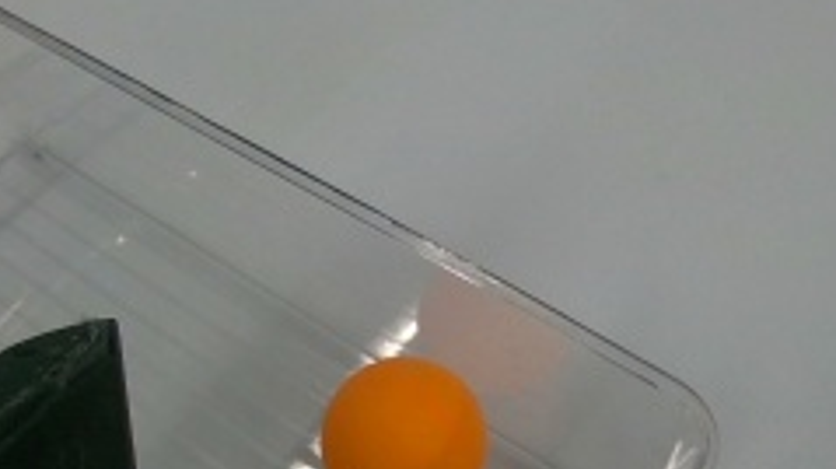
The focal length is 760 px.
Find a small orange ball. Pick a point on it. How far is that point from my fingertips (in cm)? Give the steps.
Where the fingertips would meet: pixel (502, 341), depth: about 11.2 cm
Small orange ball: pixel (404, 421), depth: about 16.9 cm
Ahead = object depth - fingertip depth = 16.9 - 11.2 = 5.7 cm
Right of the fingertips: about -1.6 cm
Down from the fingertips: about 2.1 cm
Total distance = sqrt(ahead^2 + right^2 + down^2) = sqrt(5.7^2 + (-1.6)^2 + 2.1^2) = 6.3 cm
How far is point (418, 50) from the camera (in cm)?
28.4
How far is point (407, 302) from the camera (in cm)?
23.1
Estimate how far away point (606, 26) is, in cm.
28.3
